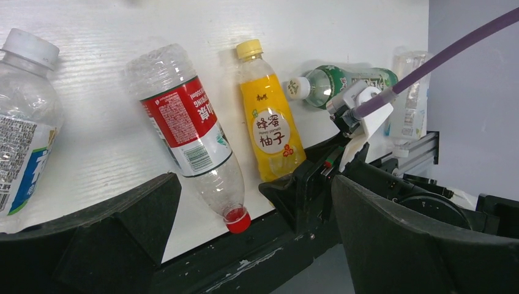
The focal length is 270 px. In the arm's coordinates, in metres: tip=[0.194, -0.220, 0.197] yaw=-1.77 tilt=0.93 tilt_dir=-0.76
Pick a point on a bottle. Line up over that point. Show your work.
Bottle: at (166, 88)
Where the gripper would land: (177, 150)
Gap right in the picture ≈ -0.011 m
Gap up in the picture ≈ 0.060 m
Picture right, in the arm's axes = (cos(yaw), sin(yaw)) = (cos(-1.77), sin(-1.77)) = (-0.198, -0.980)
Picture up, in the arm's axes = (-sin(yaw), cos(yaw)) = (0.980, -0.198)
Move = gap right × picture right + gap up × picture up = -0.011 × (-0.198, -0.980) + 0.060 × (0.980, -0.198) = (0.061, -0.001) m
Goal = tip + move = (0.194, -0.220) + (0.061, -0.001) = (0.255, -0.221) m
Length of the move = √(0.061² + (-0.001)²) = 0.061 m
Already lined up (within 0.02 m)? 0.061 ≥ 0.02, so no
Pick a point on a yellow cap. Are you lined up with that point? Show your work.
Yellow cap: at (249, 48)
Where the gripper would land: (177, 150)
Gap right in the picture ≈ 0.094 m
Gap up in the picture ≈ 0.114 m
Picture right, in the arm's axes = (cos(yaw), sin(yaw)) = (cos(-1.77), sin(-1.77)) = (-0.198, -0.980)
Picture up, in the arm's axes = (-sin(yaw), cos(yaw)) = (0.980, -0.198)
Move = gap right × picture right + gap up × picture up = 0.094 × (-0.198, -0.980) + 0.114 × (0.980, -0.198) = (0.093, -0.115) m
Goal = tip + move = (0.194, -0.220) + (0.093, -0.115) = (0.287, -0.335) m
Length of the move = √(0.093² + (-0.115)²) = 0.148 m
Lined up (within 0.02 m)? 0.148 ≥ 0.02, so no
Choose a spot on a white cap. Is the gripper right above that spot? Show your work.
White cap: at (26, 45)
Where the gripper would land: (177, 150)
Gap right in the picture ≈ -0.107 m
Gap up in the picture ≈ 0.086 m
Picture right, in the arm's axes = (cos(yaw), sin(yaw)) = (cos(-1.77), sin(-1.77)) = (-0.198, -0.980)
Picture up, in the arm's axes = (-sin(yaw), cos(yaw)) = (0.980, -0.198)
Move = gap right × picture right + gap up × picture up = -0.107 × (-0.198, -0.980) + 0.086 × (0.980, -0.198) = (0.105, 0.088) m
Goal = tip + move = (0.194, -0.220) + (0.105, 0.088) = (0.299, -0.132) m
Length of the move = √(0.105² + 0.088²) = 0.137 m
Lined up (within 0.02 m)? 0.137 ≥ 0.02, so no
